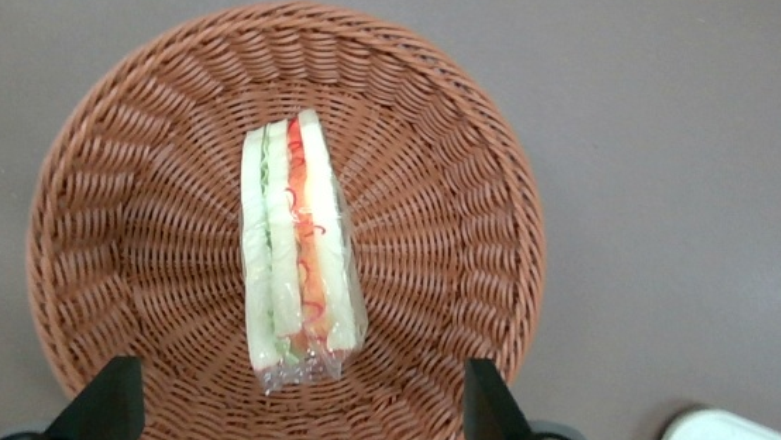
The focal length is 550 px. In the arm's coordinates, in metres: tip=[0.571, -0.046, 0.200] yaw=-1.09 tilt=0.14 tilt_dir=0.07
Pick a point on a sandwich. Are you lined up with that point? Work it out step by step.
Sandwich: at (299, 255)
Where the gripper would land: (309, 303)
Offset right in the image ≈ -0.005 m
Offset up in the image ≈ 0.019 m
Image right, in the arm's axes = (cos(yaw), sin(yaw)) = (cos(-1.09), sin(-1.09)) = (0.462, -0.887)
Image up, in the arm's axes = (-sin(yaw), cos(yaw)) = (0.887, 0.462)
Move = offset right × image right + offset up × image up = -0.005 × (0.462, -0.887) + 0.019 × (0.887, 0.462) = (0.015, 0.013) m
New position = tip + move = (0.571, -0.046) + (0.015, 0.013) = (0.586, -0.033) m
Length of the move = √(0.015² + 0.013²) = 0.01985 m
Lined up (within 0.02 m)? 0.01985 < 0.02, so yes
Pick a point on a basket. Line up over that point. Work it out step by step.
Basket: at (147, 199)
Where the gripper would land: (309, 303)
Offset right in the image ≈ -0.102 m
Offset up in the image ≈ 0.042 m
Image right, in the arm's axes = (cos(yaw), sin(yaw)) = (cos(-1.09), sin(-1.09)) = (0.462, -0.887)
Image up, in the arm's axes = (-sin(yaw), cos(yaw)) = (0.887, 0.462)
Move = offset right × image right + offset up × image up = -0.102 × (0.462, -0.887) + 0.042 × (0.887, 0.462) = (-0.010, 0.110) m
New position = tip + move = (0.571, -0.046) + (-0.010, 0.110) = (0.561, 0.064) m
Length of the move = √((-0.010)² + 0.110²) = 0.110 m
Already lined up (within 0.02 m)? 0.110 ≥ 0.02, so no
